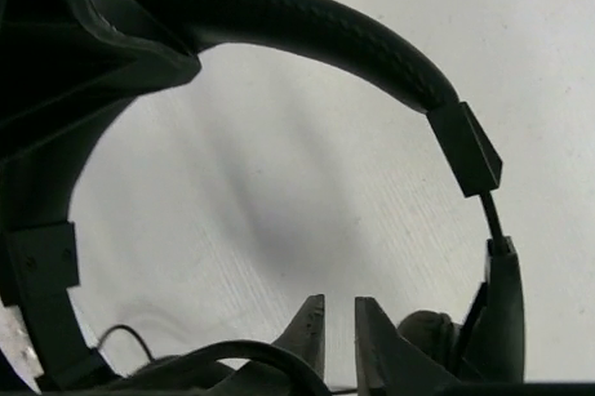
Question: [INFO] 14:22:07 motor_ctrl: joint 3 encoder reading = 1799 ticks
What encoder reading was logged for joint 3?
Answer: 1799 ticks

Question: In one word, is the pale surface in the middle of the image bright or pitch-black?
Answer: Bright

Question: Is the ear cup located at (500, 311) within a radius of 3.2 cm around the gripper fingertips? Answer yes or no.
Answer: no

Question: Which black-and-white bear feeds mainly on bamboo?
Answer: The giant panda

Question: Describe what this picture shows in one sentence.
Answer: A gripper's two dark jaws reach towards a pair of black headphones with a padded headband, lying on a pale surface.

